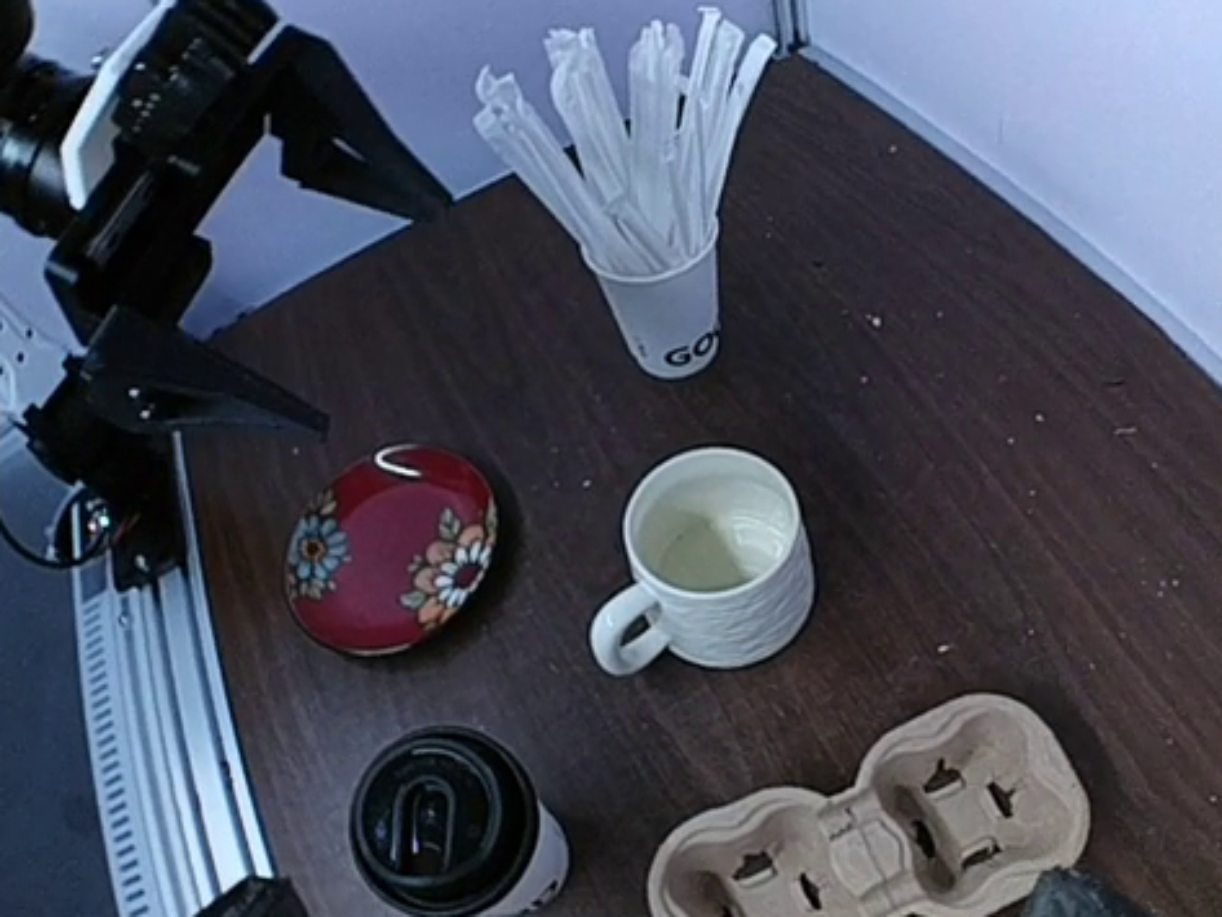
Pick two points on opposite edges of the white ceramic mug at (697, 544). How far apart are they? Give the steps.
Physical size ≈ 11.8 cm
Endpoints: (693, 451), (704, 665)
Size in the image = √((704 - 693)² + (665 - 451)²) = 214 px
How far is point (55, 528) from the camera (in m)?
0.653
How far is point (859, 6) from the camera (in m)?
0.759
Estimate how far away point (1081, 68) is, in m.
0.549
